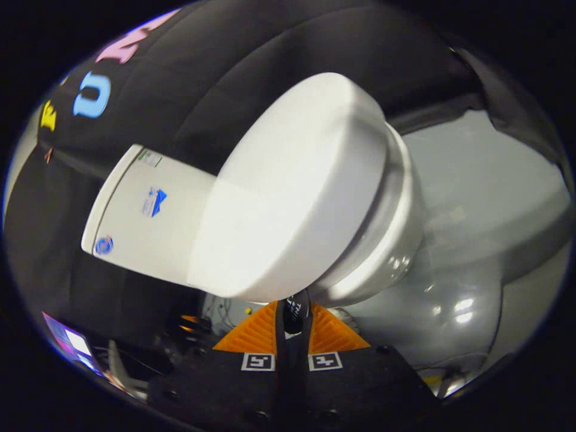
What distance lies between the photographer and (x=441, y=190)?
1.051ft

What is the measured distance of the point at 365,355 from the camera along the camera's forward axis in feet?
0.192

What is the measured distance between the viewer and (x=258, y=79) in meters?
0.447

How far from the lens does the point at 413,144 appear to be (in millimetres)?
412

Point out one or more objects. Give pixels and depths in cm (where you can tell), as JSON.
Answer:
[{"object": "grey glossy floor", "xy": [472, 239]}, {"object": "tank", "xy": [143, 210], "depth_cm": 37.7}, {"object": "bowl", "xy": [392, 239]}, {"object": "toilet lid", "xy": [287, 192]}]

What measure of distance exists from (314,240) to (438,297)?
0.323 meters

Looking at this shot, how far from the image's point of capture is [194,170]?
50.3cm

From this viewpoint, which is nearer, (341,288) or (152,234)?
(341,288)

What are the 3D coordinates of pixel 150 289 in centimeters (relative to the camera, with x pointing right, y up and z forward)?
(-86.5, -51.2, 92.1)

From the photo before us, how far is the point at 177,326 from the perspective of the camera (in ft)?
3.223

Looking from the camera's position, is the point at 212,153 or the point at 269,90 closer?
the point at 269,90

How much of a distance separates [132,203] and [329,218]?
48.0cm

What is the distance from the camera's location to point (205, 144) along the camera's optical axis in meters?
0.714

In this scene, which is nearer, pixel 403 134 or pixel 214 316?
pixel 403 134

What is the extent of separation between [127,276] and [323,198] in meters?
1.294

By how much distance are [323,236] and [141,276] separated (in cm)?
129.0

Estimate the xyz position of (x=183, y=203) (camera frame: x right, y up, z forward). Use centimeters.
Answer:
(-26.6, 3.8, 45.4)

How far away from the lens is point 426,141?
0.386 metres
